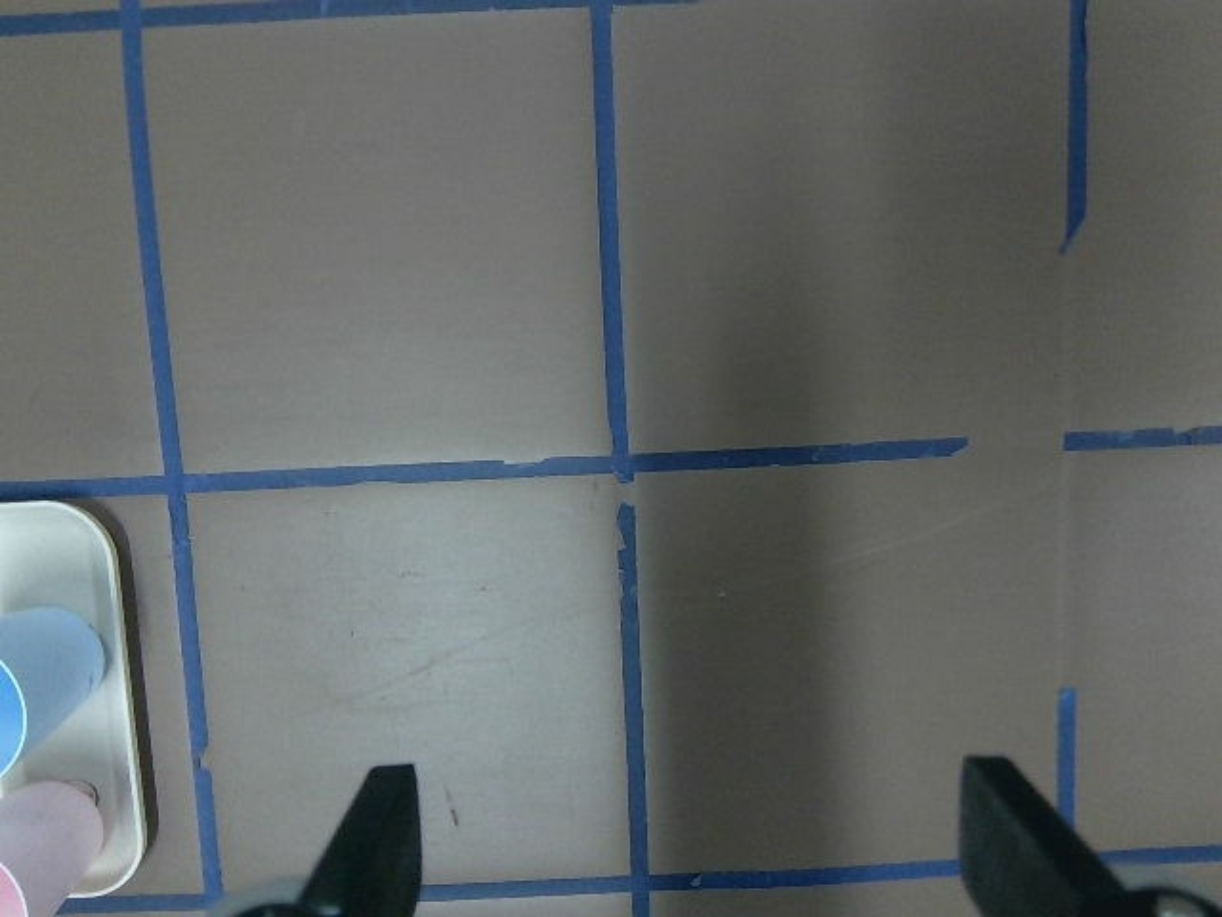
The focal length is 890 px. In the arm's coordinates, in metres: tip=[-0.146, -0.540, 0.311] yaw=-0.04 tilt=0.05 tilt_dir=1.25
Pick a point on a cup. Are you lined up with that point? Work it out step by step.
Cup: at (52, 658)
Going straight down, the gripper lands at: (636, 530)
Error right in the picture ~ -0.288 m
Error up in the picture ~ -0.051 m
Picture right, in the arm's axes = (cos(yaw), sin(yaw)) = (cos(-0.04), sin(-0.04)) = (0.999, -0.040)
Picture up, in the arm's axes = (-sin(yaw), cos(yaw)) = (0.040, 0.999)
Move = error right * picture right + error up * picture up = -0.288 * (0.999, -0.040) + (-0.051) * (0.040, 0.999) = (-0.290, -0.039) m
New position = tip + move = (-0.146, -0.540) + (-0.290, -0.039) = (-0.436, -0.579) m
Distance to move = sqrt((-0.290)**2 + (-0.039)**2) = 0.293 m
Lined up (within 0.02 m)? 0.293 >= 0.02, so no
